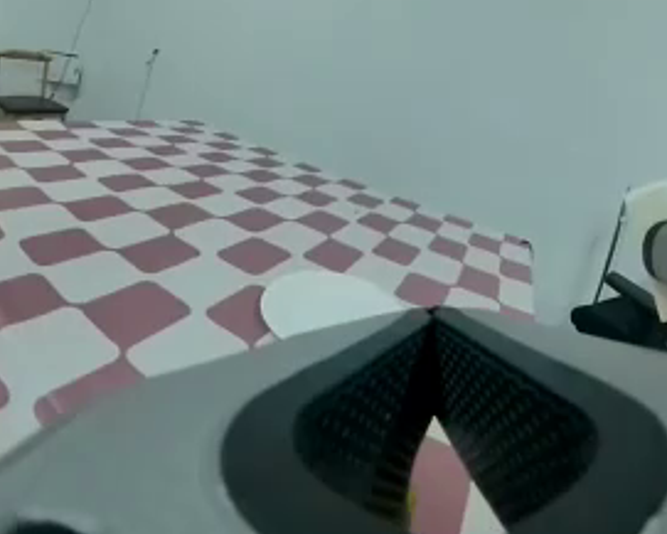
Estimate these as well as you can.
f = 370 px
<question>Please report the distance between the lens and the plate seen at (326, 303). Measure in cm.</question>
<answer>Approximately 43.2 centimeters.</answer>
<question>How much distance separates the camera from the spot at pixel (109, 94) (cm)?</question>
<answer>Approximately 225.2 centimeters.</answer>
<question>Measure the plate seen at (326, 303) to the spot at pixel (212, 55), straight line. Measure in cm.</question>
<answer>Approximately 190.1 centimeters.</answer>
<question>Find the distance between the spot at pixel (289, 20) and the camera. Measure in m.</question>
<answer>Approximately 1.545 meters.</answer>
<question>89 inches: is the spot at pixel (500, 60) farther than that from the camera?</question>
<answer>No.</answer>
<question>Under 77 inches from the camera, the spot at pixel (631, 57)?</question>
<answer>Yes.</answer>
